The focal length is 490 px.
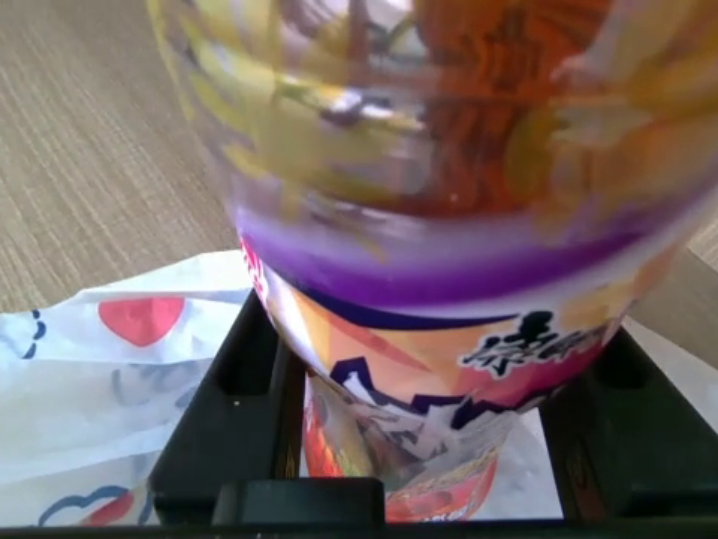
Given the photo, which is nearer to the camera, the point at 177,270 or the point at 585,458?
the point at 585,458

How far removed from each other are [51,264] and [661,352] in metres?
0.286

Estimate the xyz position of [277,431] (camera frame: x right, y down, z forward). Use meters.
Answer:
(-0.012, 0.024, 0.074)

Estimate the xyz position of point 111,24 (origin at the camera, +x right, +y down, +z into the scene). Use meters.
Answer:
(-0.155, -0.154, 0.307)

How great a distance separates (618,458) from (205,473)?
0.057 m

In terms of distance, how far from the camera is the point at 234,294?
0.211 metres

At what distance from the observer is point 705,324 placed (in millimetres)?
243

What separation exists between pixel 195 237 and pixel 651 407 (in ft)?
0.670

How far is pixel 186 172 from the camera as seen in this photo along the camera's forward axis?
0.252 meters

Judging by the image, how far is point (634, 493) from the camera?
0.063 m

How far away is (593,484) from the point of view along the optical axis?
7.3 centimetres

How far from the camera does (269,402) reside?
0.078 m

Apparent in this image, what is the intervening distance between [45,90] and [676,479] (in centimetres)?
32.5

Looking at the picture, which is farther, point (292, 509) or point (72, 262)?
point (72, 262)

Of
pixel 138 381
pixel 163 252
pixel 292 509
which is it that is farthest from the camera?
pixel 163 252

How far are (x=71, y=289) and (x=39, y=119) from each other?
0.362 ft

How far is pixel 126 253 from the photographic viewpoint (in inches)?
8.82

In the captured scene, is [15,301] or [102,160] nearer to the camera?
[15,301]

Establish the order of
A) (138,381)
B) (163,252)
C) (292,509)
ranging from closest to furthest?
(292,509) < (138,381) < (163,252)

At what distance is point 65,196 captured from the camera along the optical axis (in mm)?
236

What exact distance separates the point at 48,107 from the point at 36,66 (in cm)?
3.6

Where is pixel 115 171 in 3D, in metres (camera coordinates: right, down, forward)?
(-0.123, -0.050, 0.248)

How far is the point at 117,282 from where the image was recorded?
0.213 m
